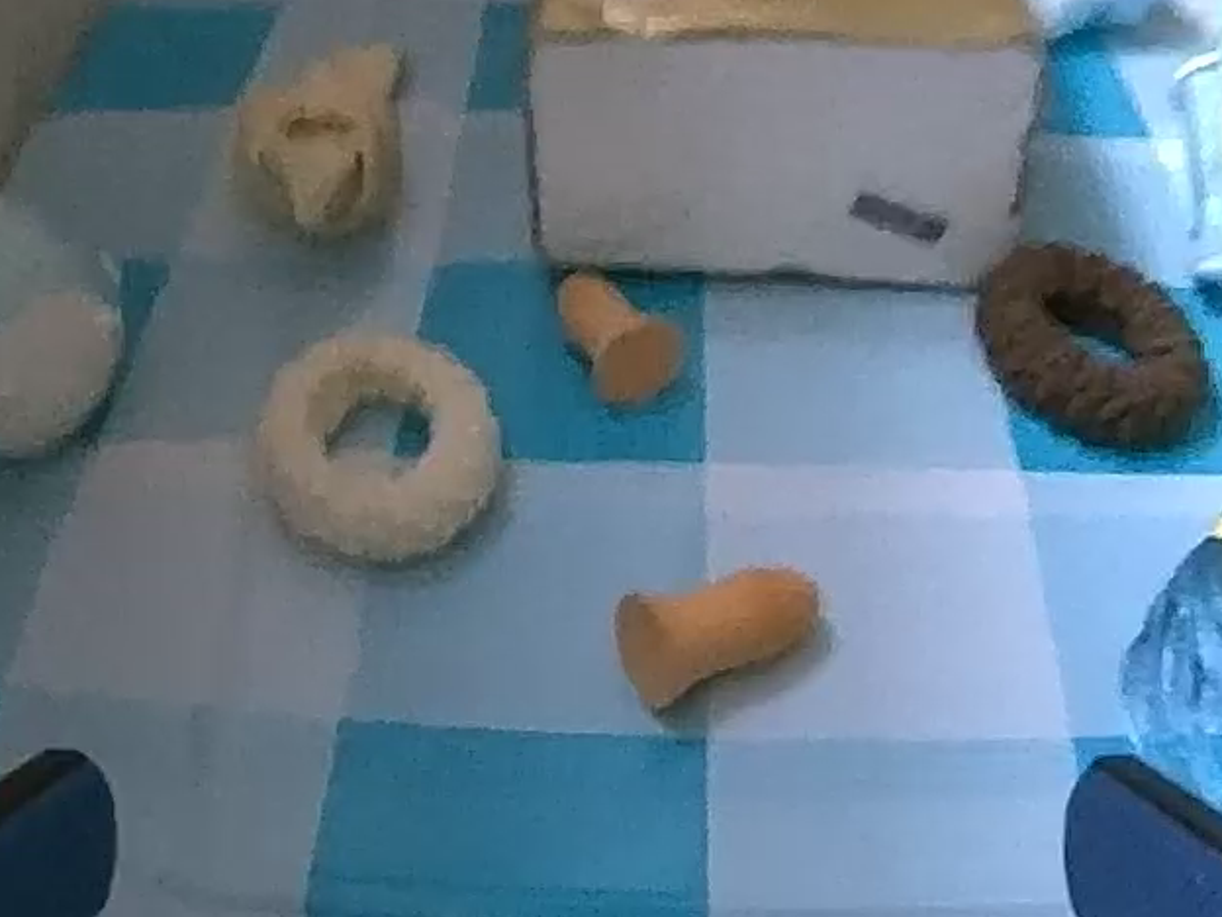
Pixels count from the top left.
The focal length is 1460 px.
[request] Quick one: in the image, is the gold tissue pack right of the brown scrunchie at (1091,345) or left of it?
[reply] left
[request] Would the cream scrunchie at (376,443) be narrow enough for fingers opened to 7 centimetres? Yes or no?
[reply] yes
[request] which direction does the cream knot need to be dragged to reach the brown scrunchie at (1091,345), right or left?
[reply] right
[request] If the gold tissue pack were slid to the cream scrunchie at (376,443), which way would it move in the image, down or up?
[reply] down
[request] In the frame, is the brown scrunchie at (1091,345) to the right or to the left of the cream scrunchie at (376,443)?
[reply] right
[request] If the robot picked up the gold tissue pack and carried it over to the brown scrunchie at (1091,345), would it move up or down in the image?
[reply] down
